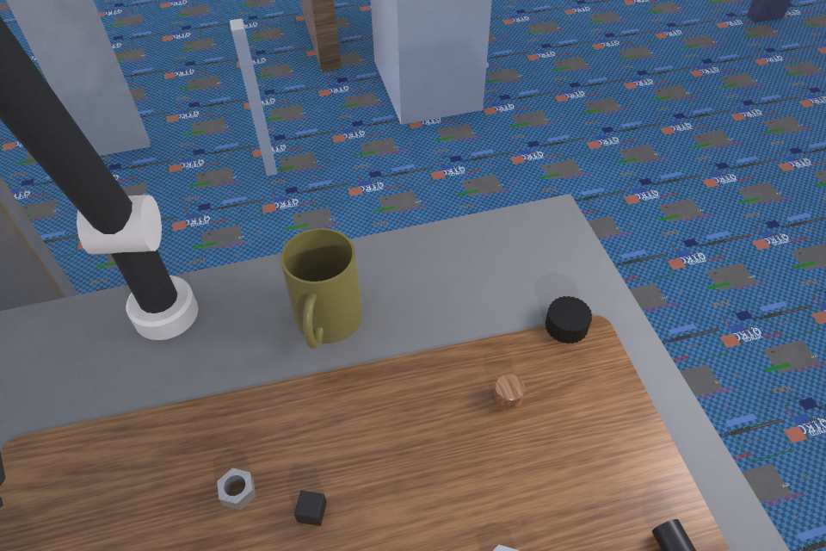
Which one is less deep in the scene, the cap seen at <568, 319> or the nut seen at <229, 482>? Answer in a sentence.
That would be the nut.

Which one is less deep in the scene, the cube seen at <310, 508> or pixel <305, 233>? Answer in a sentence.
That would be the cube seen at <310, 508>.

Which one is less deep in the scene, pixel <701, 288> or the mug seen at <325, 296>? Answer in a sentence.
That would be the mug seen at <325, 296>.

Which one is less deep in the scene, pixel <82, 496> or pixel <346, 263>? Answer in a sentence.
That would be pixel <82, 496>.

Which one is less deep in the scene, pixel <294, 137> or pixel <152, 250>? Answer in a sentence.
That would be pixel <152, 250>.

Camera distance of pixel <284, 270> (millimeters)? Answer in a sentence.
I'd estimate 695 millimeters.

